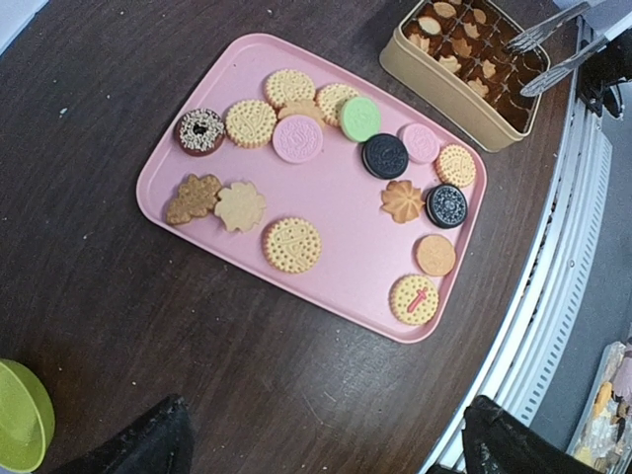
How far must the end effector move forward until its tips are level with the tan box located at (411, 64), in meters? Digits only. 0.292
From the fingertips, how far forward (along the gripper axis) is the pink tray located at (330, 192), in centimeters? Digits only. 23.3
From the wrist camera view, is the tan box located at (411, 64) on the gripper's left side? No
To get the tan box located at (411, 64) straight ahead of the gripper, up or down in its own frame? up
